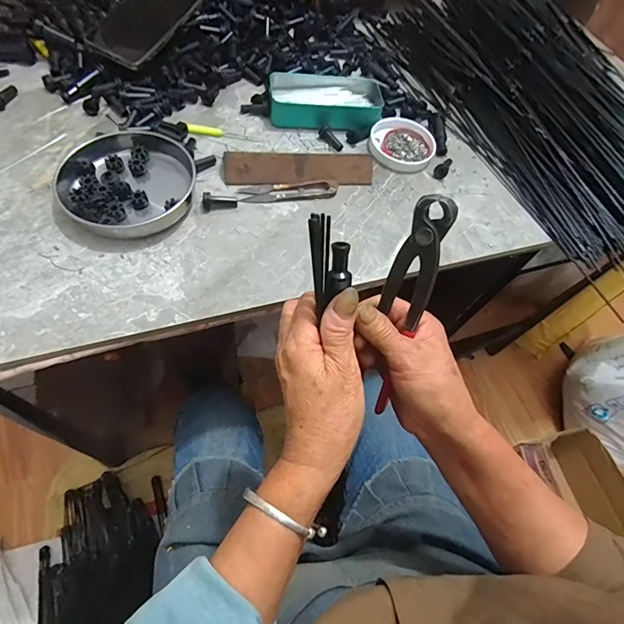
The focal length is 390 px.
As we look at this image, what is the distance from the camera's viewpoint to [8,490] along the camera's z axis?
95.3 centimetres

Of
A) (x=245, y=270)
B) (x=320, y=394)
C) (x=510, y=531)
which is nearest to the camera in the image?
(x=320, y=394)

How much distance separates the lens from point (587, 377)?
112.2cm

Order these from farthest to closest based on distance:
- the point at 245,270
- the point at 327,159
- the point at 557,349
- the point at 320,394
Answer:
the point at 557,349, the point at 327,159, the point at 245,270, the point at 320,394

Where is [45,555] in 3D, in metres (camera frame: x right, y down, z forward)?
(-0.591, 0.541, 0.869)

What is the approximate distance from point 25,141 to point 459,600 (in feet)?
2.05

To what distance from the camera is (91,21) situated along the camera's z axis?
1.774 ft

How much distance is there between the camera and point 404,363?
0.28 m

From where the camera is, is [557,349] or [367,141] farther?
[557,349]

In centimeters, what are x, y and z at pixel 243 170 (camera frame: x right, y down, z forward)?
(-8.2, -17.0, 46.9)

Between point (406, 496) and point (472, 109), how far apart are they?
56.4cm

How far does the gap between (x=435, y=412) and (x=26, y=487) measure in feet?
3.58

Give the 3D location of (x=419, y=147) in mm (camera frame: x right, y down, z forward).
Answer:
(146, -225, 534)

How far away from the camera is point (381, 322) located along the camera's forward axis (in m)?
0.30

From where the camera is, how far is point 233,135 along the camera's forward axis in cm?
51.5

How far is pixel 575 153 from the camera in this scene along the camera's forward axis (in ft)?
1.75

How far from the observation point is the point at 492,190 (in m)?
0.53

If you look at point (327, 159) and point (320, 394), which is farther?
point (327, 159)

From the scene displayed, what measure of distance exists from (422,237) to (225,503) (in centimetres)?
39.2

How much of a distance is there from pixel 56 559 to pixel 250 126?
98.9 centimetres

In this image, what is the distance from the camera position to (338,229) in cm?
45.9

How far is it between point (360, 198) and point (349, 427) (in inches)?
12.70

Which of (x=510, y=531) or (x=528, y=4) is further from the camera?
(x=528, y=4)
